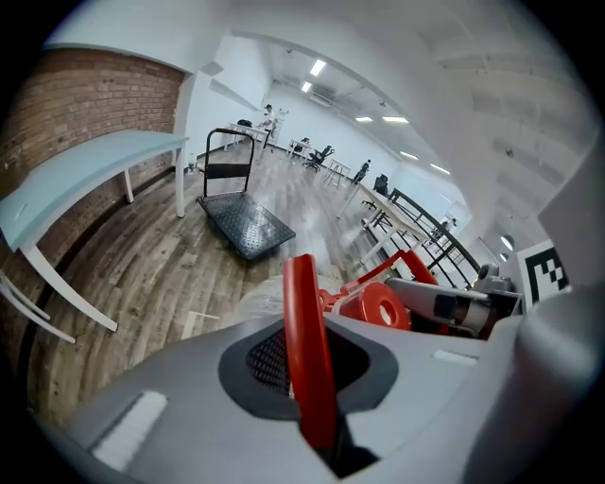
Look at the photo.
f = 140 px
Which is closer to where the photo was taken from, the cart near (244,225) or the surface at (420,153)?
It looks like the cart near (244,225) is nearer.

Compared with the surface at (212,149), is the surface at (304,313) closer to the camera? (yes/no)
Yes.

Which sits further from the lens, the surface at (381,125) or the surface at (256,265)?
The surface at (381,125) is more distant.

How far is the surface at (271,190) from me, looking through this camera?
About 7.5 feet from the camera.

